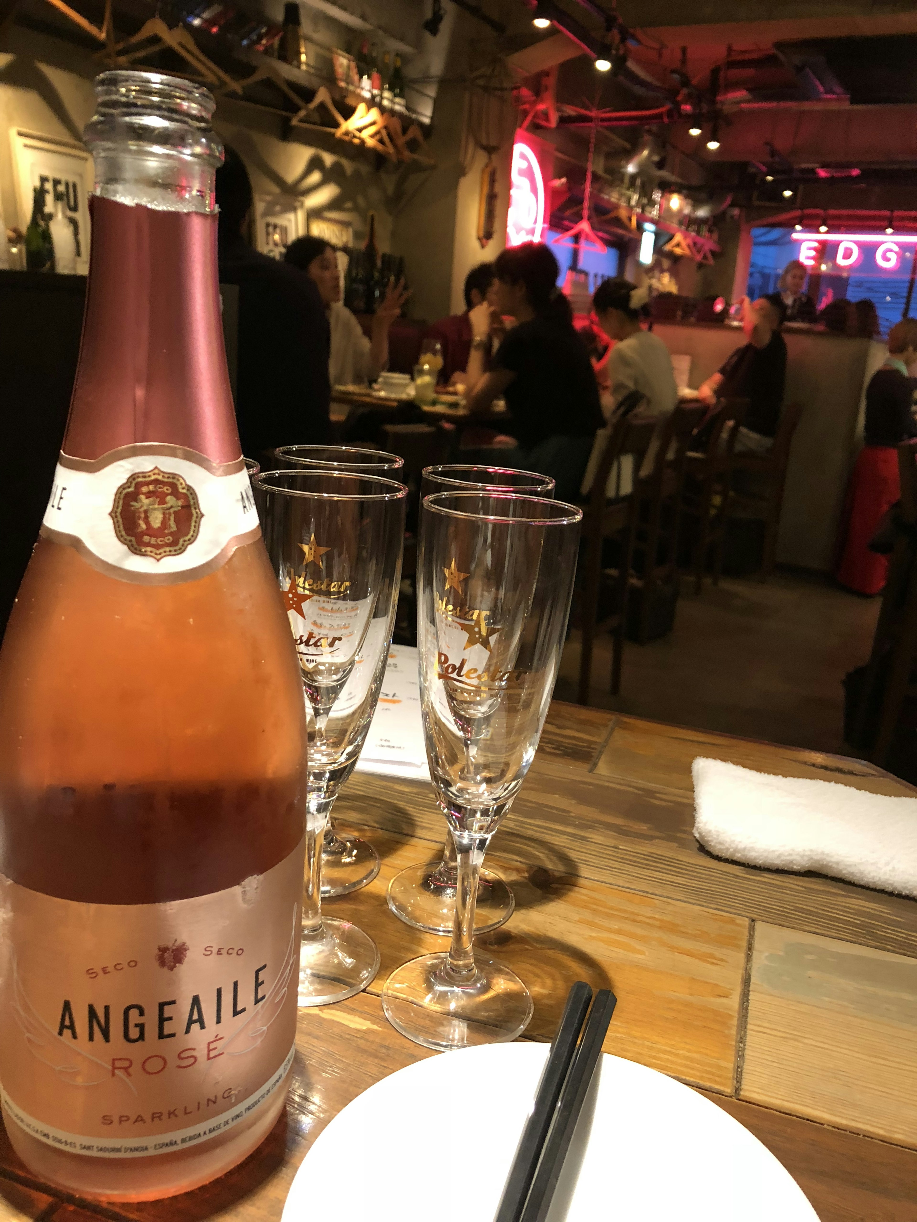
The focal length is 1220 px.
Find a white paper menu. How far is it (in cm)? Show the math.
Position in the image: (397, 722)
Opposite edges: (393, 775), (402, 645)
Size in pixels = sqrt((402 - 393)^2 + (775 - 645)^2) = 130 px
True size: about 6.2 cm
Depth = focal length * true size / size in pixels = 1220 * 6.2 / 130 = 58.2 cm
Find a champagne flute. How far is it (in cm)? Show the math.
Position in the image: (481, 727)
Opposite edges: (451, 1045), (505, 497)
Size in pixels = sqrt((505 - 451)^2 + (1045 - 497)^2) = 551 px
True size: about 19.6 cm
Depth = focal length * true size / size in pixels = 1220 * 19.6 / 551 = 43.4 cm
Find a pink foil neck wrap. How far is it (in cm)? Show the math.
Position in the image: (152, 336)
Opposite edges: (149, 209), (154, 441)
Size in pixels = sqrt((154 - 149)^2 + (441 - 209)^2) = 232 px
True size: about 7.2 cm
Depth = focal length * true size / size in pixels = 1220 * 7.2 / 232 = 37.9 cm
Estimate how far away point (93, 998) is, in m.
0.37
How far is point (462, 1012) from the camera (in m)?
0.44
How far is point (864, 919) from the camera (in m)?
0.49
